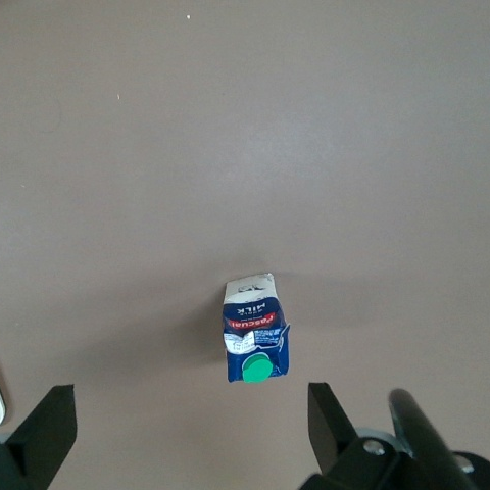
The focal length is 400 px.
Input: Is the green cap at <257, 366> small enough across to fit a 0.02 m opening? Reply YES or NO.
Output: NO
